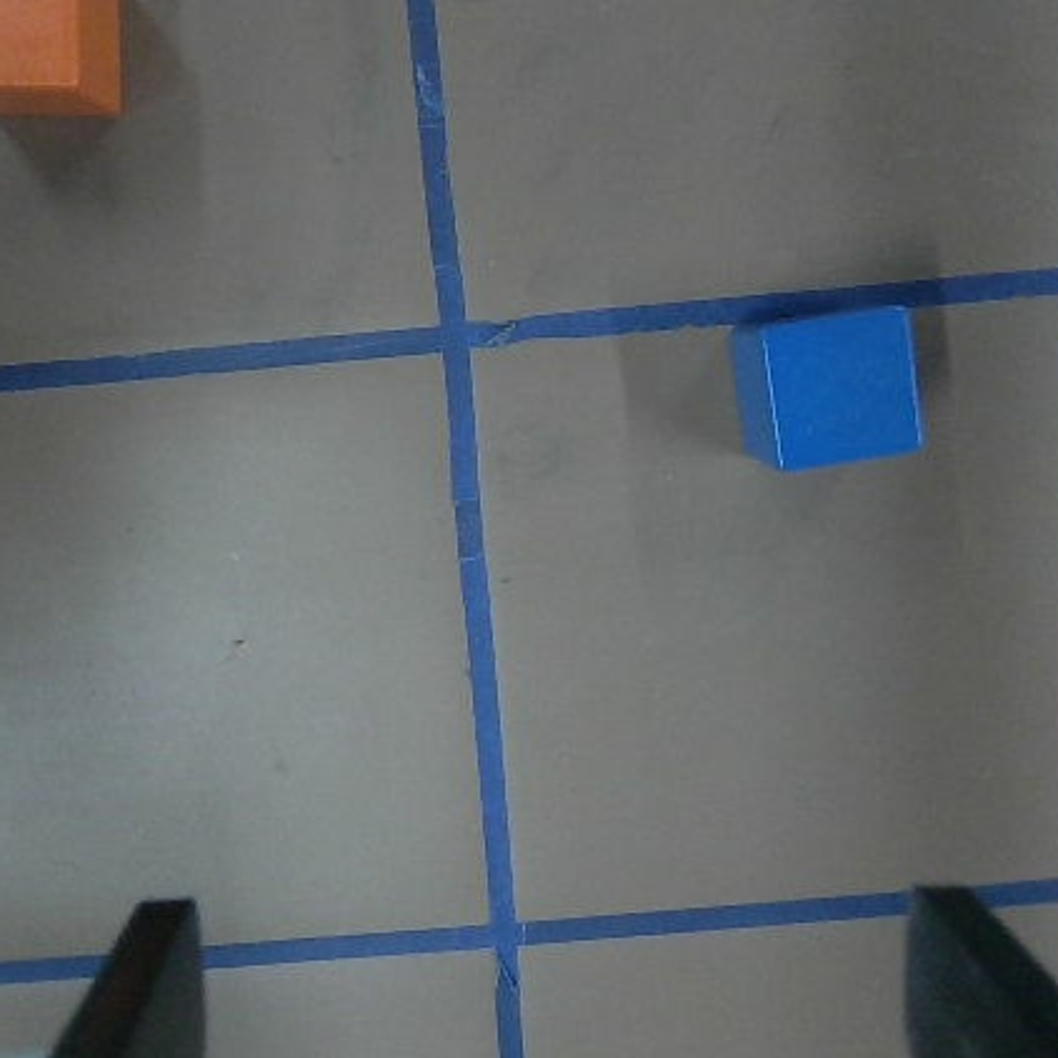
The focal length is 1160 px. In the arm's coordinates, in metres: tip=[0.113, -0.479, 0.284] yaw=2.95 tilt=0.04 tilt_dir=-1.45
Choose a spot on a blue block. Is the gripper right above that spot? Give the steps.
Blue block: pixel (824, 386)
Where the gripper would land: (503, 596)
Offset right in the picture ≈ 0.107 m
Offset up in the picture ≈ 0.077 m
Picture right, in the arm's axes = (cos(yaw), sin(yaw)) = (cos(2.95), sin(2.95)) = (-0.982, 0.190)
Picture up, in the arm's axes = (-sin(yaw), cos(yaw)) = (-0.190, -0.982)
Move = offset right · picture right + offset up · picture up = 0.107 · (-0.982, 0.190) + 0.077 · (-0.190, -0.982) = (-0.120, -0.055) m
Goal = tip + move = (0.113, -0.479) + (-0.120, -0.055) = (-0.007, -0.534) m
Length of the move = √((-0.120)² + (-0.055)²) = 0.132 m
Lined up (within 0.02 m)? 0.132 ≥ 0.02, so no
